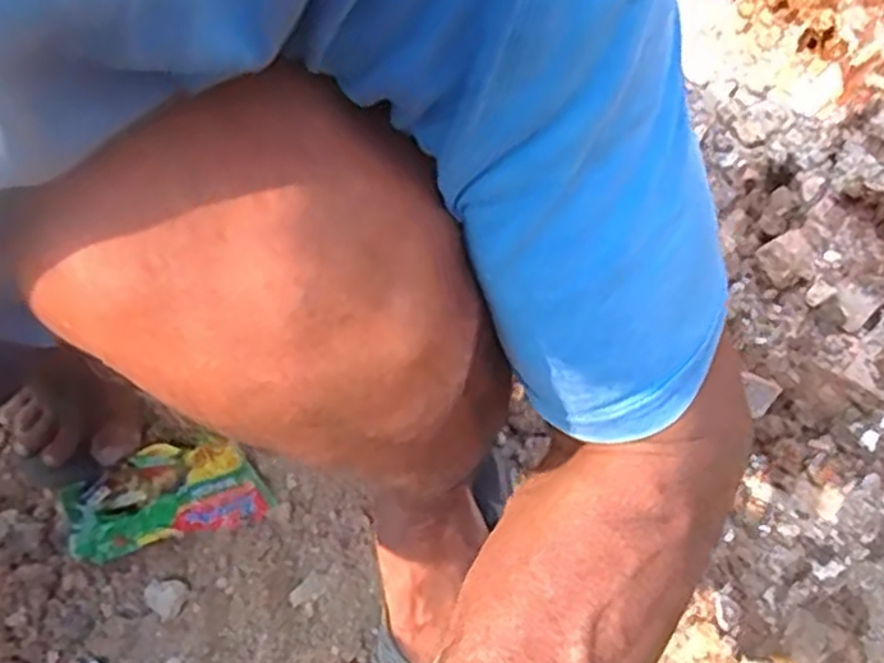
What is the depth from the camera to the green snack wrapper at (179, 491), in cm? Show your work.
Opposite edges: (65, 520), (255, 468)
Real size across the line of sight ≈ 15.3 cm
Size in the image = √((255 - 65)² + (520 - 468)²) = 197 px
Focal length ≈ 840 px
Depth = focal length · real size / size in the image = 840 · 15.3 / 197 = 65.2 cm
